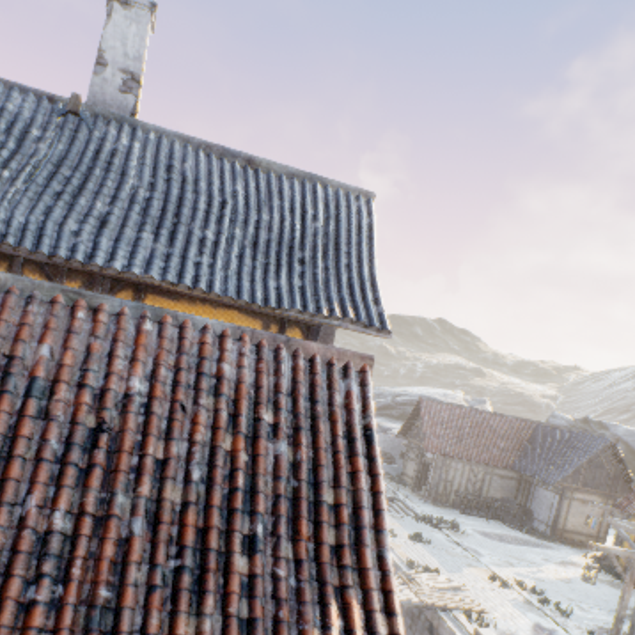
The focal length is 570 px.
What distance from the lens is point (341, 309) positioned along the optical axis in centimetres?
1012

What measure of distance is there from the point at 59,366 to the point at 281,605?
300cm

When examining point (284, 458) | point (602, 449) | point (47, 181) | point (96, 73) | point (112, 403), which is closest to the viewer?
point (112, 403)

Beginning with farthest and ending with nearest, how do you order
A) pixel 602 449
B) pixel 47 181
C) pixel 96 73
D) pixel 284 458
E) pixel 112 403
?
pixel 602 449
pixel 96 73
pixel 47 181
pixel 284 458
pixel 112 403

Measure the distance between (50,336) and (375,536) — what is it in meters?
3.71

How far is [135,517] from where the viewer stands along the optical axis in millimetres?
4519

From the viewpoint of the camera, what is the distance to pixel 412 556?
21079 mm

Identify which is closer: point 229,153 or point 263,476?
point 263,476

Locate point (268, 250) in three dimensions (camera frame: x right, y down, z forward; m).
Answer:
(-0.93, -1.14, 10.59)

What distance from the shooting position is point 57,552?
4082 mm

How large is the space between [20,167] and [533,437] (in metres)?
33.9

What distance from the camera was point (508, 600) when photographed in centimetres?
1841

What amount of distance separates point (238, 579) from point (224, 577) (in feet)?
0.40

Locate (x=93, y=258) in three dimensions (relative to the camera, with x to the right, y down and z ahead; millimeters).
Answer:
(-3415, -866, 8536)

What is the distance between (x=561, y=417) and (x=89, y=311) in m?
53.7

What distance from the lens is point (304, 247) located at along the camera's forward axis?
11012 mm

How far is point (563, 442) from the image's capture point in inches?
1304

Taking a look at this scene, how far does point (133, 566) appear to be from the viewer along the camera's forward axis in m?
4.22

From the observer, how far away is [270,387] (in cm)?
603

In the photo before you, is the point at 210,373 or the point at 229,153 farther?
the point at 229,153

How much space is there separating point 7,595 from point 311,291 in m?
7.32

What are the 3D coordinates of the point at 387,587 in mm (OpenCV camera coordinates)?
(645, 2505, 5003)

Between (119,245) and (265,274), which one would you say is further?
(265,274)
